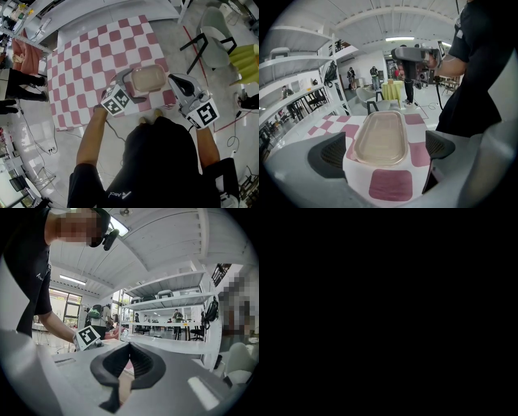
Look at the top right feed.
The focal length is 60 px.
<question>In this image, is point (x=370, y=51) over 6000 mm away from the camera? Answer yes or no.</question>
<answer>no</answer>
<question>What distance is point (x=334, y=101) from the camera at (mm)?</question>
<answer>1245 mm</answer>
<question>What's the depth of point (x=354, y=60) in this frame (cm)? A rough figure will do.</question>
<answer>395 cm</answer>
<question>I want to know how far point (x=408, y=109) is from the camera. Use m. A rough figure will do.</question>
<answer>1.70 m</answer>
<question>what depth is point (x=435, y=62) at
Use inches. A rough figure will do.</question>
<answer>5 in</answer>
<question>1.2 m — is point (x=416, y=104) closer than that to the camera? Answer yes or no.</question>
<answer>no</answer>
